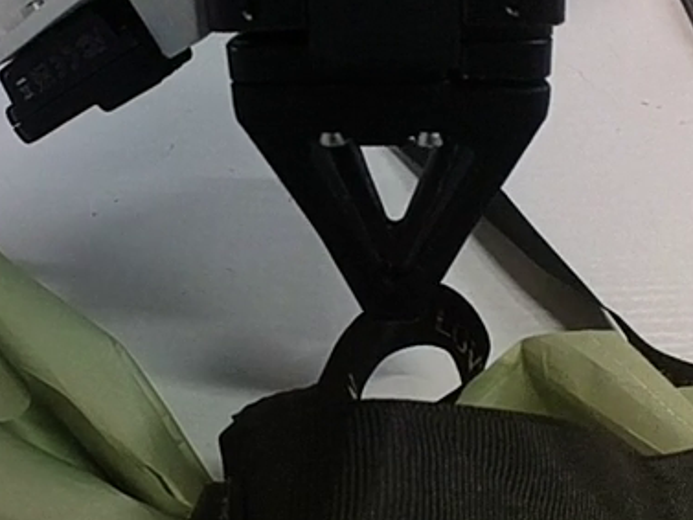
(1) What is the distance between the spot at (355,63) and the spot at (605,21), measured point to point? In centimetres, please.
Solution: ~27.8 cm
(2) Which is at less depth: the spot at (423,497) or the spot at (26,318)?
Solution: the spot at (423,497)
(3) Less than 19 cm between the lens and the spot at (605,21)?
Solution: no
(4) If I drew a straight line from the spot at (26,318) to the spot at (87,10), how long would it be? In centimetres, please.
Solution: ~10.8 cm
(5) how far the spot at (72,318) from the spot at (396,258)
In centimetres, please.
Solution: ~10.8 cm
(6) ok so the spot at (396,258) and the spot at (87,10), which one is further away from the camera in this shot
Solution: the spot at (396,258)
